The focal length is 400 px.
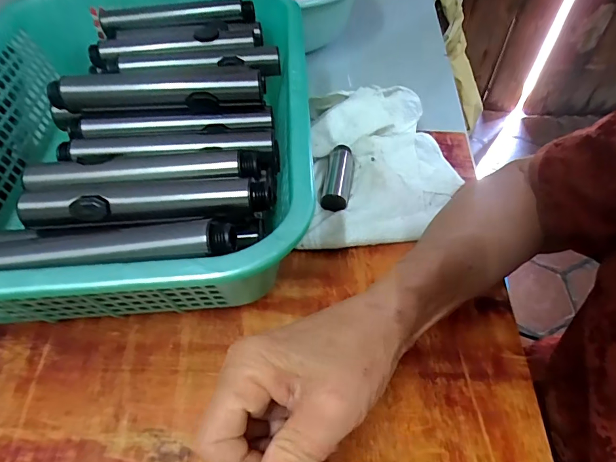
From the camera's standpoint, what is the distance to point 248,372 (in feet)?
0.593

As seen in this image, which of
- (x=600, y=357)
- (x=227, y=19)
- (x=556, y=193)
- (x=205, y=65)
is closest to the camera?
(x=600, y=357)

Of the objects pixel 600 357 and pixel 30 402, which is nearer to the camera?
pixel 600 357

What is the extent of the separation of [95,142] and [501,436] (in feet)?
1.142

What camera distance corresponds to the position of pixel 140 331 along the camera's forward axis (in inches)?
12.29

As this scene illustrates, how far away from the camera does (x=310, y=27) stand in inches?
21.73

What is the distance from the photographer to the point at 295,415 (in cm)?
17.6

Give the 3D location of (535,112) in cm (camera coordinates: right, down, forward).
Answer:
(102.8, -53.5, 171.8)

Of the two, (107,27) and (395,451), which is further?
(107,27)

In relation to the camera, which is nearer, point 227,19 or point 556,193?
point 556,193

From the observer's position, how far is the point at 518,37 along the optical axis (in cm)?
165.6

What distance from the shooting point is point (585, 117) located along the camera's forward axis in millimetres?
1664

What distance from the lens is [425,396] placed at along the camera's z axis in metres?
0.276

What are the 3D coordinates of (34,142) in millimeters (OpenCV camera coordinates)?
(-271, -88, 417)

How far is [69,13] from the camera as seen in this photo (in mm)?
446

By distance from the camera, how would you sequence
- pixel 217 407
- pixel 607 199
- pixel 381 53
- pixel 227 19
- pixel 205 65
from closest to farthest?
pixel 217 407
pixel 607 199
pixel 205 65
pixel 227 19
pixel 381 53

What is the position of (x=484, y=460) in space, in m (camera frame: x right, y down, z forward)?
(0.115, 0.149, 0.249)

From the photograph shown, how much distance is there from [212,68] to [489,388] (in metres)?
0.352

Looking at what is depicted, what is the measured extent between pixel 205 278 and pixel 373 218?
0.178 m

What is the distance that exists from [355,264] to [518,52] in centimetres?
185.8

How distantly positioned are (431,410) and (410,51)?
3.014ft

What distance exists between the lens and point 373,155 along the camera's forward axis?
40.3cm

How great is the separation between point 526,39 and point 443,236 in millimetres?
1884
